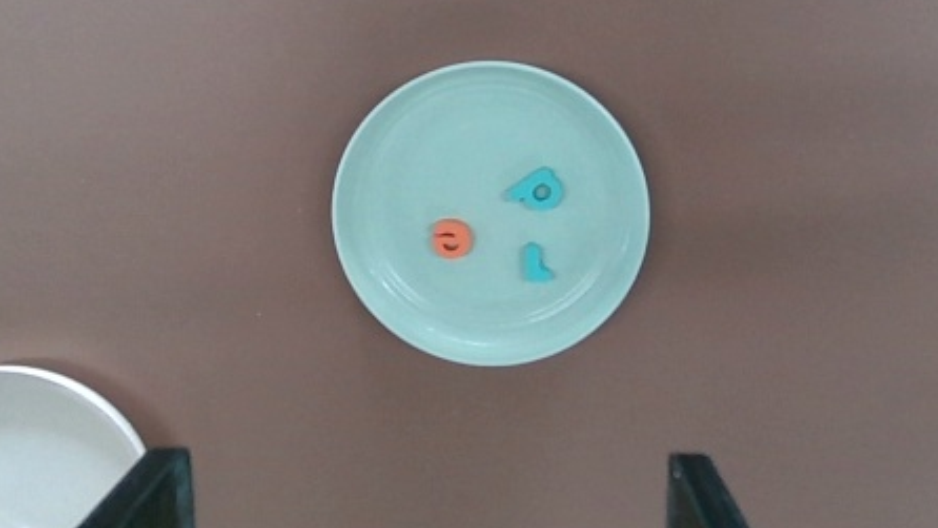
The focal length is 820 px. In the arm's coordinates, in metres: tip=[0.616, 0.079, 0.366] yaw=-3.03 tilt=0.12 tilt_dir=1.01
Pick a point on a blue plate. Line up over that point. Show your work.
Blue plate: at (501, 150)
Spot straight below the gripper: (512, 147)
Gap right in the image ~ -0.007 m
Gap up in the image ~ -0.002 m
Image right, in the arm's axes = (cos(yaw), sin(yaw)) = (cos(-3.03), sin(-3.03)) = (-0.994, -0.111)
Image up, in the arm's axes = (-sin(yaw), cos(yaw)) = (0.111, -0.994)
Move = gap right * image right + gap up * image up = -0.007 * (-0.994, -0.111) + (-0.002) * (0.111, -0.994) = (0.007, 0.003) m
Goal = tip + move = (0.616, 0.079) + (0.007, 0.003) = (0.623, 0.082) m
Distance to move = sqrt(0.007**2 + 0.003**2) = 0.008 m
Lined up before moving (within 0.02 m)? 0.008 < 0.02, so yes
